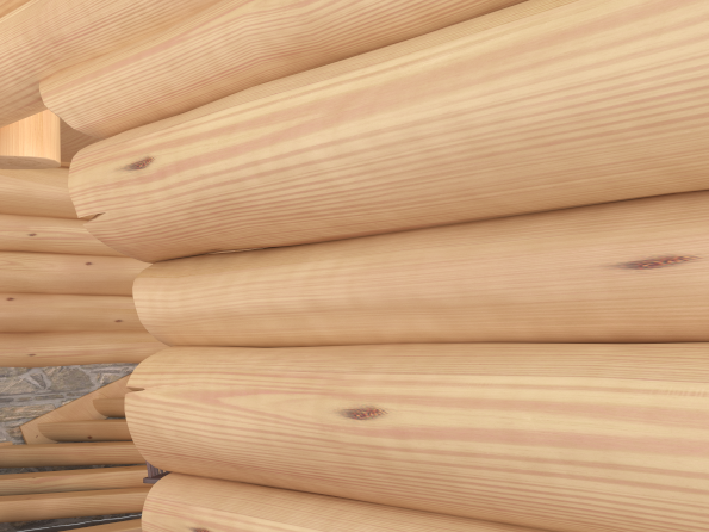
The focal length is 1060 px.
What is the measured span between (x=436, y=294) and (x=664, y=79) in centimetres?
90

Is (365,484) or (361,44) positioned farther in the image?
(361,44)

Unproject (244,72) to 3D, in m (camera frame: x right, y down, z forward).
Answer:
(-0.35, -0.63, 3.50)

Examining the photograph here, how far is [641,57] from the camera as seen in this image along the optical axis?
208cm

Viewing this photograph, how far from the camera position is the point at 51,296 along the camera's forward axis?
9.56 meters

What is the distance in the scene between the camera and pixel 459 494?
2.55m

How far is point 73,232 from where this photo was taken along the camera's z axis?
9656 mm

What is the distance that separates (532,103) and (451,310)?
64cm

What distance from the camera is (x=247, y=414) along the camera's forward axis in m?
3.21

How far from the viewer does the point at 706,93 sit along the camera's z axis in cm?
199

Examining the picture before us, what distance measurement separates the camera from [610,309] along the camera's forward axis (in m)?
2.33

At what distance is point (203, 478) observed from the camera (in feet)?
12.1

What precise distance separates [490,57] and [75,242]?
7774 millimetres

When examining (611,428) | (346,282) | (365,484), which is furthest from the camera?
(346,282)

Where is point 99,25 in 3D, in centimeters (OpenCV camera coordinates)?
(-97, -92, 420)

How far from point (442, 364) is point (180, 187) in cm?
127

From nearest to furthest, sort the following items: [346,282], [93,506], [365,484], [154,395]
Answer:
1. [365,484]
2. [346,282]
3. [154,395]
4. [93,506]

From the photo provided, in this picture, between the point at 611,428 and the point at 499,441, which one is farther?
the point at 499,441

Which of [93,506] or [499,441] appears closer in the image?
[499,441]

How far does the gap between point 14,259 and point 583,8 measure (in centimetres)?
790

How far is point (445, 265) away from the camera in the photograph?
2728 mm

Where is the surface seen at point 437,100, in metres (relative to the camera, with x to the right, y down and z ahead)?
(0.20, -0.39, 2.54)

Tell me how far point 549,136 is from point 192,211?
60.7 inches
